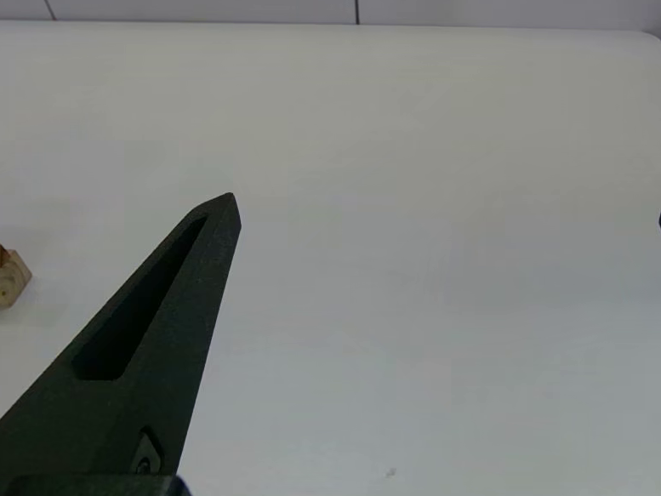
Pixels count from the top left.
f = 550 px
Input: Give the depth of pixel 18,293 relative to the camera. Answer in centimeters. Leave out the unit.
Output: 42.6
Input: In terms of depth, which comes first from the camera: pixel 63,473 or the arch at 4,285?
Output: pixel 63,473
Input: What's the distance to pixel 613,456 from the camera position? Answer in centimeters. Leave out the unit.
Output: 29.5
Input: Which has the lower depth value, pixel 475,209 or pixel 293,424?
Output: pixel 293,424
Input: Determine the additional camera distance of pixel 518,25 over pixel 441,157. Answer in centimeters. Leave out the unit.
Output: 16.1
